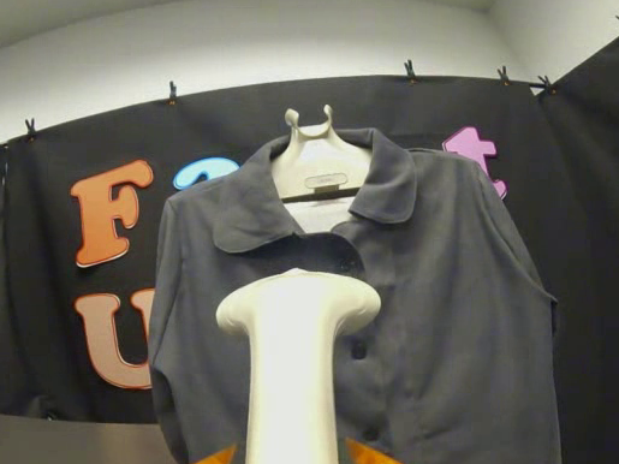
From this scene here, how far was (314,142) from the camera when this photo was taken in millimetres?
477

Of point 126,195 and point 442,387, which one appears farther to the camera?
point 126,195

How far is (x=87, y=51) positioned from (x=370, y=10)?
4.288 ft

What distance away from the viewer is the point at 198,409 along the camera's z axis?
323 millimetres

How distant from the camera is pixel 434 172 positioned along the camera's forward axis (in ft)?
1.453

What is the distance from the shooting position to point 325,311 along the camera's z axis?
0.171 meters

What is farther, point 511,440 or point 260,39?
point 260,39

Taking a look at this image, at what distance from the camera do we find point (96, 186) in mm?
1065

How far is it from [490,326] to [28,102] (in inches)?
71.99

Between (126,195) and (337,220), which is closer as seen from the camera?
(337,220)

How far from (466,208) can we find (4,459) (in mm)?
703

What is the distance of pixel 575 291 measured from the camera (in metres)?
0.982

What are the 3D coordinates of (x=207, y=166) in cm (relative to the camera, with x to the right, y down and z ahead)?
(-29.0, -22.2, 109.9)

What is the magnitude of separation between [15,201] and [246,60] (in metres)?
1.029

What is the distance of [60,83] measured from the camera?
1326 mm

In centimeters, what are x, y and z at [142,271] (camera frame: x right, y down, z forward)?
(-45.0, 11.2, 99.1)

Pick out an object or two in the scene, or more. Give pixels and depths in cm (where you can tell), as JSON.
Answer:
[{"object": "dark grey collared button-front shirt", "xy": [435, 316], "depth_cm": 36.6}, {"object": "cream plastic garment steamer", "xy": [292, 436], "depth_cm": 11.2}, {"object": "pale hanger", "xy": [319, 160]}]

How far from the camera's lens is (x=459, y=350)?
0.353m
